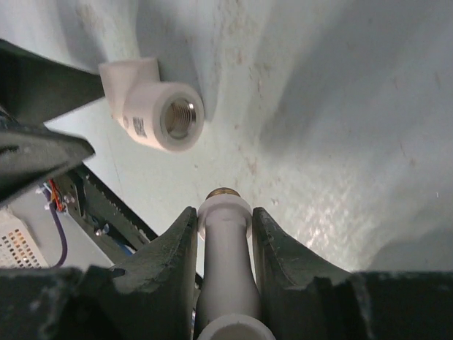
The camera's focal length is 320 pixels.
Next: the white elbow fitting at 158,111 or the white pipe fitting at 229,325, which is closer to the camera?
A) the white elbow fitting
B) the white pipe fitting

B

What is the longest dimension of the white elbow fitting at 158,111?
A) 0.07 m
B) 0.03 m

A

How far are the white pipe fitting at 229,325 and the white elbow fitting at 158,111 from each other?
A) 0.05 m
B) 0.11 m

B

